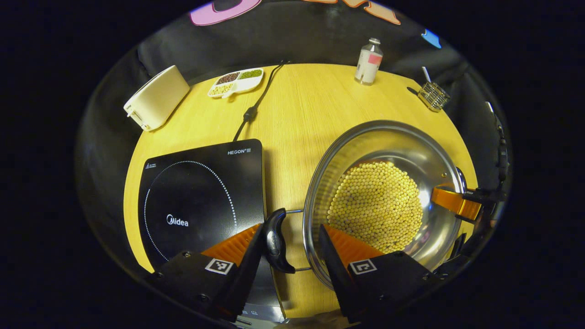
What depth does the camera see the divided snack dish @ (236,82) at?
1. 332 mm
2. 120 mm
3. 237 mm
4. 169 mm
1. 332 mm
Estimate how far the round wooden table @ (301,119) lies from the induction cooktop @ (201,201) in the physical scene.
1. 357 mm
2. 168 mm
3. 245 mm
3. 245 mm
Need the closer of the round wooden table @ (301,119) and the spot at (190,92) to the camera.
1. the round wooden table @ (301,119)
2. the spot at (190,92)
1. the round wooden table @ (301,119)
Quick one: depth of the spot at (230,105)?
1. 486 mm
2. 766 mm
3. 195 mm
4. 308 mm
4. 308 mm
